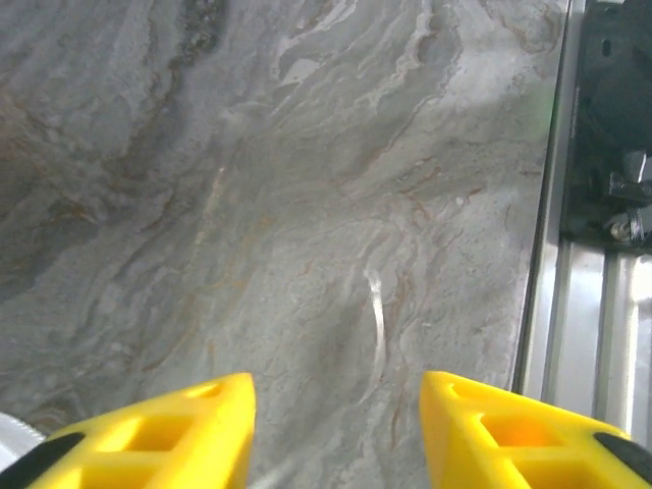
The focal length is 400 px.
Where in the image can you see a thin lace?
(379, 321)

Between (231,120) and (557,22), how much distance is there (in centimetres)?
27.7

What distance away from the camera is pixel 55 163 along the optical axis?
33.7 cm

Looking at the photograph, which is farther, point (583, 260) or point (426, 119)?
point (426, 119)

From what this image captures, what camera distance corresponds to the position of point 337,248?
0.29 meters

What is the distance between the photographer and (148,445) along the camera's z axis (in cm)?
7.3

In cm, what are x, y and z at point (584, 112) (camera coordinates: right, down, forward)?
(18.6, -9.7, 29.0)

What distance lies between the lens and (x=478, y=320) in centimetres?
26.4

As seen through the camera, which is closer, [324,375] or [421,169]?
[324,375]

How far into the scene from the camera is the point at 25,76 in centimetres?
36.7

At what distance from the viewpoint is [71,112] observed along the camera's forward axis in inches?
13.77

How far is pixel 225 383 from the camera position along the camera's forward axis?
83mm

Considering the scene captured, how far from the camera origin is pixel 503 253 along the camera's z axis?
0.901 feet

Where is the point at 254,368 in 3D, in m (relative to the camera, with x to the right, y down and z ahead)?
(-0.052, 0.084, 0.271)

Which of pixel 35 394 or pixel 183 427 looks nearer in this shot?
pixel 183 427

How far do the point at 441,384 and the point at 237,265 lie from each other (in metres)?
0.23

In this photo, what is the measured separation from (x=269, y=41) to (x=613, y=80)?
27.2cm
